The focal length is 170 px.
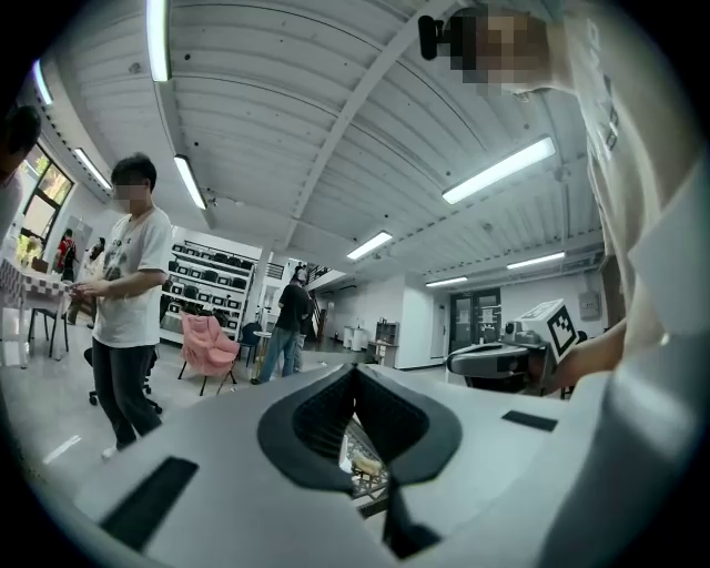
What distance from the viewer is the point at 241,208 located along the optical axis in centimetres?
268.4

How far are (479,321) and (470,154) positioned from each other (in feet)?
17.570

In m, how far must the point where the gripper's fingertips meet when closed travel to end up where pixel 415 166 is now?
2.244

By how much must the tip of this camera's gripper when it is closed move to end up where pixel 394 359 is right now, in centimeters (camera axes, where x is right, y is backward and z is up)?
(111.9, -423.2, -204.8)

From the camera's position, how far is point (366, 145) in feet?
4.933

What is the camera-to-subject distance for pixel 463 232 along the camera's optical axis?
271.2 centimetres

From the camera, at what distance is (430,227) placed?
2.712 meters

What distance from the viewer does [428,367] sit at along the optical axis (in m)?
4.777

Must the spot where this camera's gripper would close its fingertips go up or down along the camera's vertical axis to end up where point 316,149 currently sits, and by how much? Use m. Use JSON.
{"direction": "up", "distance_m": 1.599}

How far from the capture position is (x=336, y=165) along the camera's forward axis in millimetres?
1803

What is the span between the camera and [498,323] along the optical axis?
4.309 meters

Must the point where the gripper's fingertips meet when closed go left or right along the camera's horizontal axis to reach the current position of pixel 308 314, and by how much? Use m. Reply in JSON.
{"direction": "left", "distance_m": 0.722}

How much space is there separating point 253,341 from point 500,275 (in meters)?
6.434

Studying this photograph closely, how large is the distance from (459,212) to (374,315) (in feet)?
12.946

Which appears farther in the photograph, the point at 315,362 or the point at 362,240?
the point at 315,362

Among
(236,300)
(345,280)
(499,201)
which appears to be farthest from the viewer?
(345,280)

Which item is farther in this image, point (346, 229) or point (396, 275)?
point (396, 275)

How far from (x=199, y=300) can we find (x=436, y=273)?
6.001m

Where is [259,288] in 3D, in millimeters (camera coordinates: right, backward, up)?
(-2247, -3674, -111)

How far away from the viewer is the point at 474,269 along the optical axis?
377.4 centimetres

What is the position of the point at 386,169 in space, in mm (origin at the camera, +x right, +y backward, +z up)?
(399, -1779, 1399)

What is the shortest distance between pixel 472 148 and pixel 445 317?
17.865 ft

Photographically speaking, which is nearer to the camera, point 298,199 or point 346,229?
point 298,199

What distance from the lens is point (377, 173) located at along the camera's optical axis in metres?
1.858

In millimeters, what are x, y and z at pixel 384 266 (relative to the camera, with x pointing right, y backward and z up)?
(871, -4680, 498)

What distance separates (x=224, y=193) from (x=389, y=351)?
5170 mm

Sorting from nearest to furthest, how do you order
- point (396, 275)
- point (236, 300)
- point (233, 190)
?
1. point (233, 190)
2. point (236, 300)
3. point (396, 275)
